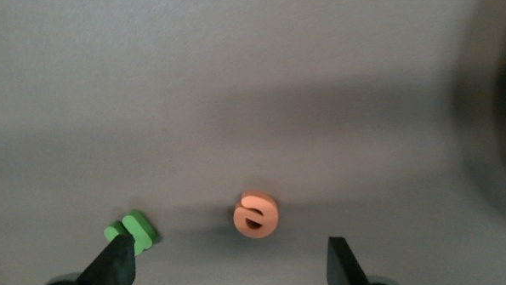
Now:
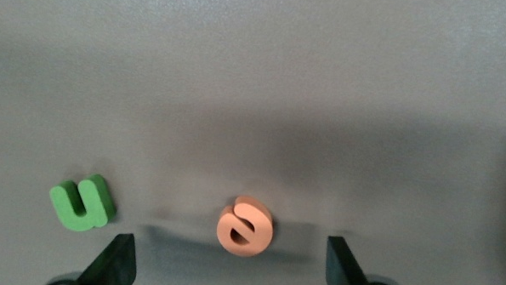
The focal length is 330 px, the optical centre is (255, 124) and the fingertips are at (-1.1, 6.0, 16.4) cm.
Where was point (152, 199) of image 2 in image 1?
[181, 215]
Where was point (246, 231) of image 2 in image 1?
[257, 217]
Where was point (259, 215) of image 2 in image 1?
[263, 202]
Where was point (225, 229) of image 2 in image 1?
[241, 220]
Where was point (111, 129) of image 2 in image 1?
[133, 173]
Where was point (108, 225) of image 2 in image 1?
[154, 246]
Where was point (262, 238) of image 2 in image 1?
[271, 220]
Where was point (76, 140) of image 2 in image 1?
[111, 189]
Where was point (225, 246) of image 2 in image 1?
[244, 233]
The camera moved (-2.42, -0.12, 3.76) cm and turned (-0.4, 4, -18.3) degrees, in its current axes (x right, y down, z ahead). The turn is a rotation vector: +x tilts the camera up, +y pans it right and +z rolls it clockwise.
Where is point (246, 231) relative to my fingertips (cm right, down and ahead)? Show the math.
In image 1: (257, 217)
Lens distortion: small
Without the rotation = (257, 217) rotated by (0.4, -4, 18.3) degrees = (205, 207)
Disparity in x = 205 - 246 = -41 px
Pixels from centre = 205 - 255 = -50 px
Depth = (focal length × move right - pixels from centre × move ahead) / disparity = (330 × (-2.42) - (-50) × 3.76) / (-41) = (-798.6 - (-188)) / (-41) = -610.6 / (-41) = 14.9 cm
Right of the camera = (x - centre x) × depth / focal length = (246 - 255) × 14.9 / 330 = -0.4 cm
Down from the camera = (y - centre y) × depth / focal length = (231 - 124) × 14.9 / 330 = 4.8 cm
From the fingertips = (right, down, depth) - fingertips = (-0.4, 4.8, 14.9) - (-1.1, 6.0, 16.4) = (0.7, -1.2, -1.5) cm
Would closing now pinch that exact spot? maybe
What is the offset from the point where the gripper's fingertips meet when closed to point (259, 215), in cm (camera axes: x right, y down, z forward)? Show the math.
In image 1: (263, 202)
Lens distortion: small
Without the rotation = (263, 202) rotated by (0.4, -4, 18.3) degrees = (216, 195)
Disparity in x = 216 - 259 = -43 px
Pixels from centre = 216 - 255 = -39 px
Depth = (focal length × move right - pixels from centre × move ahead) / disparity = (330 × (-2.42) - (-39) × 3.76) / (-43) = (-798.6 - (-146.64)) / (-43) = -651.96 / (-43) = 15.2 cm
Right of the camera = (x - centre x) × depth / focal length = (259 - 255) × 15.2 / 330 = 0.2 cm
Down from the camera = (y - centre y) × depth / focal length = (215 - 124) × 15.2 / 330 = 4.2 cm
From the fingertips = (right, down, depth) - fingertips = (0.2, 4.2, 15.2) - (-1.1, 6.0, 16.4) = (1.3, -1.8, -1.2) cm
Would closing now pinch that exact spot? no
